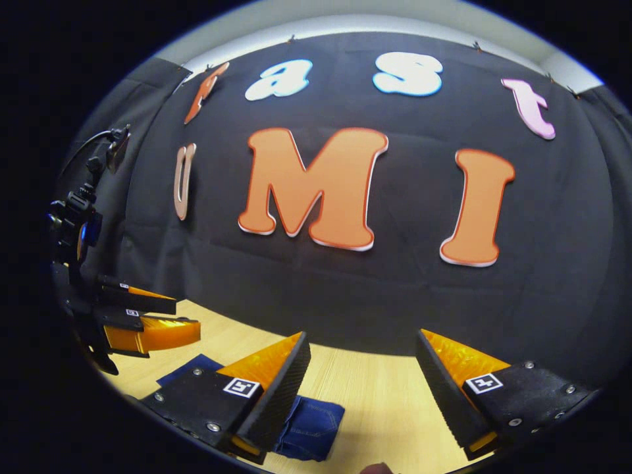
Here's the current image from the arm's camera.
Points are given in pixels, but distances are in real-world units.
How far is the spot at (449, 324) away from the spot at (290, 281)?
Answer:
47.7 cm.
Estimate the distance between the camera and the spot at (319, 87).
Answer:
46.9 cm.
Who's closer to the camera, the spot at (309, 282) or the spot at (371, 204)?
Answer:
The spot at (371, 204).
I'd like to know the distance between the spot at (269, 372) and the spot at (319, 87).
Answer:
68.8 cm.
